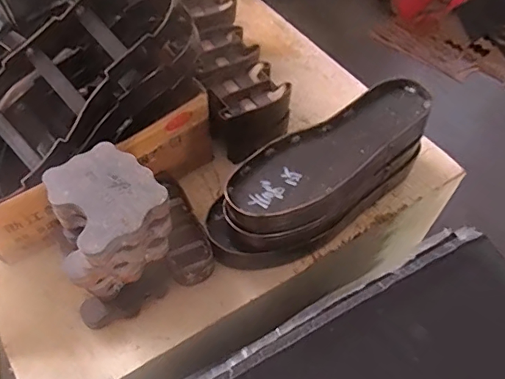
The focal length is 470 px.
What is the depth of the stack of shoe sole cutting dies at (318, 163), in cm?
51.8
